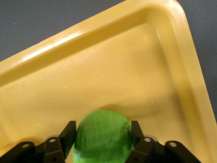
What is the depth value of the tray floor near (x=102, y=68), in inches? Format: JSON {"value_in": 7.0}
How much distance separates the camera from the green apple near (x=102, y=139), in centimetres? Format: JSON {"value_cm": 13.0}
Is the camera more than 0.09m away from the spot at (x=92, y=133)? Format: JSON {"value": true}
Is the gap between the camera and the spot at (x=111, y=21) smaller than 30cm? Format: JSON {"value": true}
